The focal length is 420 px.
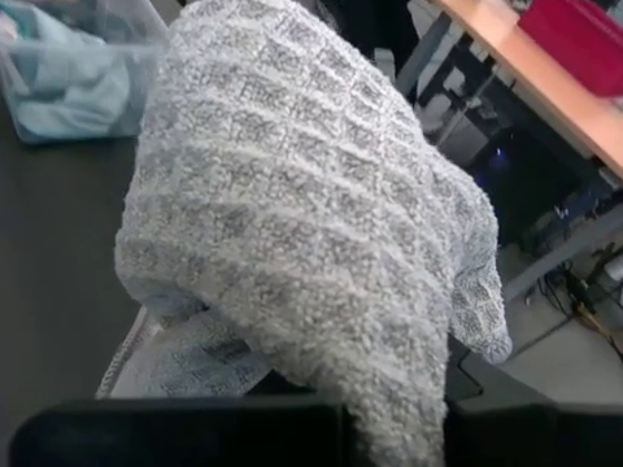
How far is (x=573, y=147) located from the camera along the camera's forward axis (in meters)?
2.09

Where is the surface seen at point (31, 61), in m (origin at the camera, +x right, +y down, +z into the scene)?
(-0.289, -0.178, 0.446)

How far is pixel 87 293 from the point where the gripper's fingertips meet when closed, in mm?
421

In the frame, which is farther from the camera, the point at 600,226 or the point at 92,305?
the point at 600,226

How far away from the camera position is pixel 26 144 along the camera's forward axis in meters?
0.53

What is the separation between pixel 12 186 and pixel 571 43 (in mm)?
2125

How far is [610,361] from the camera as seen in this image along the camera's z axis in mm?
2155

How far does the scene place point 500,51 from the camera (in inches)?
61.43

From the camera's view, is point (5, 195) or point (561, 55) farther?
point (561, 55)

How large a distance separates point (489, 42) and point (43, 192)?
163.3cm

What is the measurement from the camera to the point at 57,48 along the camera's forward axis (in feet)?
1.44

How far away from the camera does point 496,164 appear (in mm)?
2232

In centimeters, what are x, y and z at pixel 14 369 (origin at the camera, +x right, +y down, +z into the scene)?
(-26.2, 12.0, 38.1)

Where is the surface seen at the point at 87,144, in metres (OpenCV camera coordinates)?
(-0.293, -0.116, 0.563)

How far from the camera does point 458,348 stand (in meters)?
0.07

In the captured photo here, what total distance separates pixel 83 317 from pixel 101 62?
0.28 meters

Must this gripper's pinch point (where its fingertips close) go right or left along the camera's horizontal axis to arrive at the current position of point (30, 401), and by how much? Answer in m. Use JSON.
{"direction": "left", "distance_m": 0.258}

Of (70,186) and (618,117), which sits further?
(618,117)

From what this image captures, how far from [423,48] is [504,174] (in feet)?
2.60

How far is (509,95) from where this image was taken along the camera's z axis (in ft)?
7.50

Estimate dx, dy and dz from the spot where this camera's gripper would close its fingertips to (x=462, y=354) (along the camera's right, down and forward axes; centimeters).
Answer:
(1.0, 0.2, -3.8)

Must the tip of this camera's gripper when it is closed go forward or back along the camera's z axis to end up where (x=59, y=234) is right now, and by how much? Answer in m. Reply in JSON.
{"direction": "forward", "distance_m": 0.364}

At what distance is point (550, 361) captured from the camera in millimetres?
1970

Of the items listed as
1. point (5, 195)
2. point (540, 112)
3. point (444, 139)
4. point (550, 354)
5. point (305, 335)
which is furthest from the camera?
point (444, 139)

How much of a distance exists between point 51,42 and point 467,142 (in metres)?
2.57

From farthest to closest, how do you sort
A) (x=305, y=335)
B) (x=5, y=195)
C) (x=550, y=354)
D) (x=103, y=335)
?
(x=550, y=354)
(x=5, y=195)
(x=103, y=335)
(x=305, y=335)

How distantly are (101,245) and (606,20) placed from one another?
2.32m
